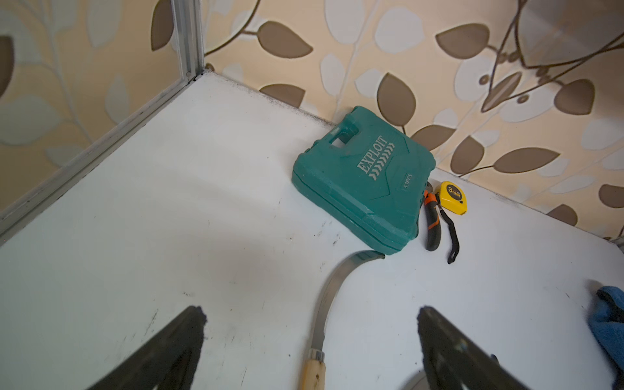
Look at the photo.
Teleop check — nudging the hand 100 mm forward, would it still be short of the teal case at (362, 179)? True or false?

True.

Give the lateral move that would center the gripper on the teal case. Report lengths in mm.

76 mm right.

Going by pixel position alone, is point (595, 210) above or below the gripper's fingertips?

Above.

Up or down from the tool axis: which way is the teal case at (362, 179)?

Down.

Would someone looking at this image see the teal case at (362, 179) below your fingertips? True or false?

False.

